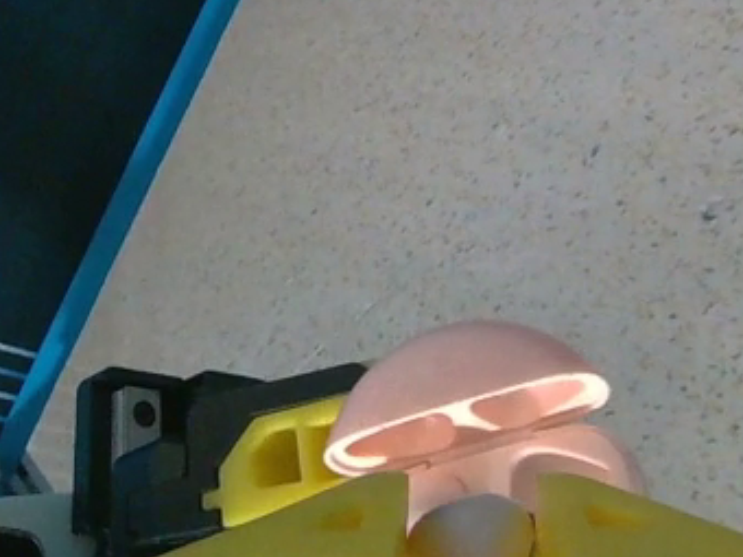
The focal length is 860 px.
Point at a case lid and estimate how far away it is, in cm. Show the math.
Location: (464, 387)
Endpoints: (333, 428), (576, 354)
Apparent size = √((576 - 333)² + (428 - 354)²) = 254 px
True size ≈ 4.1 cm
Depth = focal length · true size / apparent size = 860 · 4.1 / 254 = 13.9 cm
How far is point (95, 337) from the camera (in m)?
0.610
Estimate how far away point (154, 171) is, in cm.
68.5
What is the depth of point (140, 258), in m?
0.609
